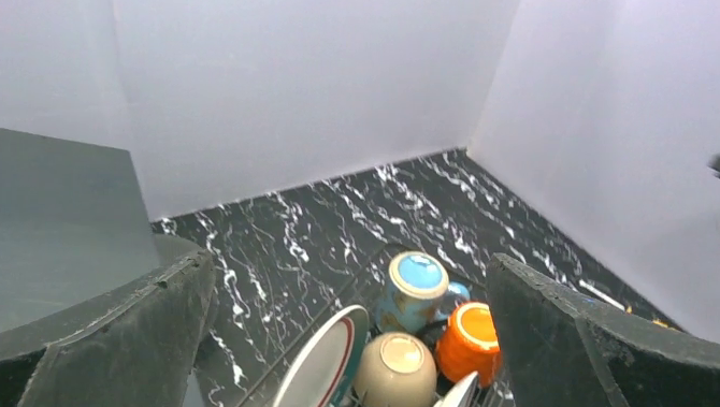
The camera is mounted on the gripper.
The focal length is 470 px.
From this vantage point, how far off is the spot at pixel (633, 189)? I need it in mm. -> ~860 millimeters
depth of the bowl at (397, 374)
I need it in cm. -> ~57.4 centimeters
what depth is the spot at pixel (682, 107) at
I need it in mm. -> ~762 millimeters
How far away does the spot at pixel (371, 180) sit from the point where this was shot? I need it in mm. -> ~1035 millimeters
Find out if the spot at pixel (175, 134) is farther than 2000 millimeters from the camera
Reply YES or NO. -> NO
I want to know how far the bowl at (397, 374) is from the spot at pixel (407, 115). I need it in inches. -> ~24.6 inches
